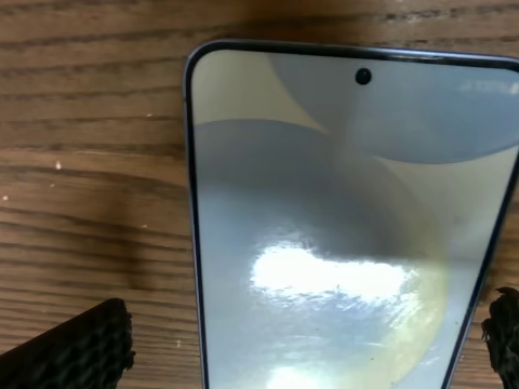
Prompt: Where's the phone at (359,144) relative to you, gripper frame, all three ways? [cm]
Response: 1.5 cm right; 4.7 cm up; 0.6 cm forward

